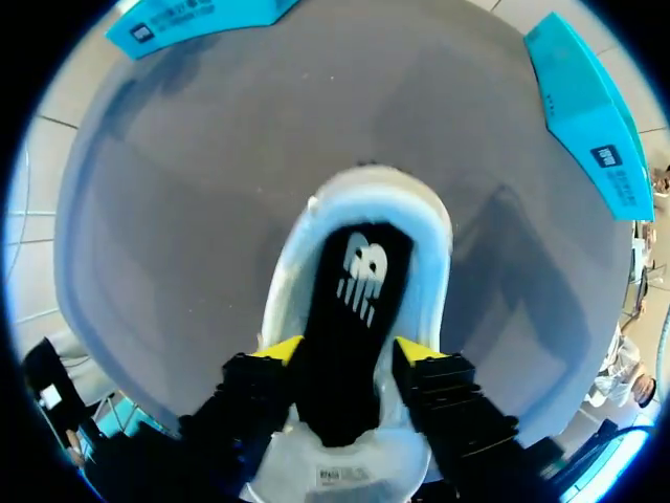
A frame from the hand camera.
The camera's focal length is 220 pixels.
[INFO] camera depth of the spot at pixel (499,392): 21 centimeters.
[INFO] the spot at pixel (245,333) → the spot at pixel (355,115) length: 23 centimeters.
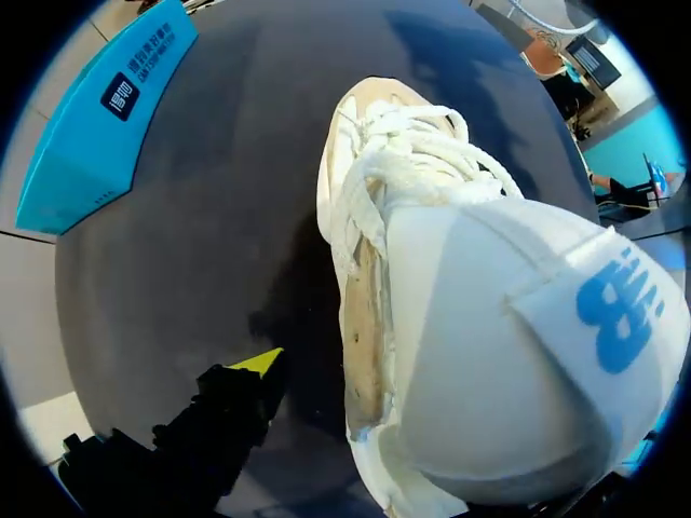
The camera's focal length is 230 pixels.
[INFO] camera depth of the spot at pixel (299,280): 16 centimeters.
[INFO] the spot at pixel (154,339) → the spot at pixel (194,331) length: 6 centimeters.
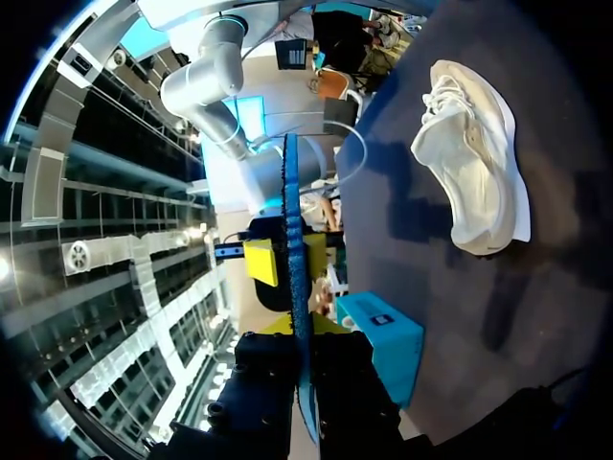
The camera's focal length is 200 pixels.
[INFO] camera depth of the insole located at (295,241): 8 centimeters.
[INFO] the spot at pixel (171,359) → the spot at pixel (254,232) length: 563 centimeters.
